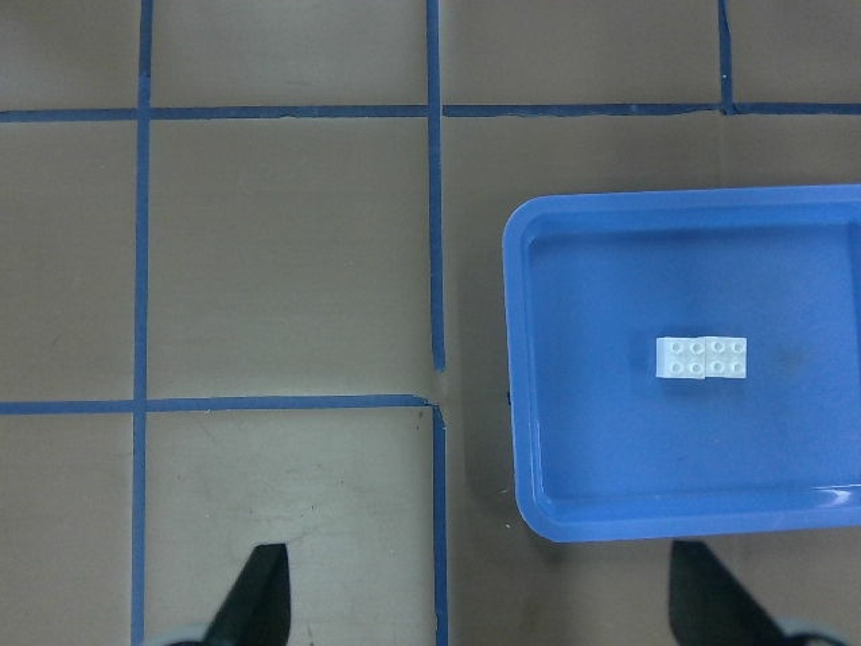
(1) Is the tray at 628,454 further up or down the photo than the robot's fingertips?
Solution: In the photo, the tray at 628,454 appears further up.
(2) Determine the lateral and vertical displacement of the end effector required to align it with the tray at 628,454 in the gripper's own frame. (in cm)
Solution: Move the gripper 14.5 cm to the right and 8.3 cm down.
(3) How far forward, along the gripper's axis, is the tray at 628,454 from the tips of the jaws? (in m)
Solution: Estimated 0.336 m.
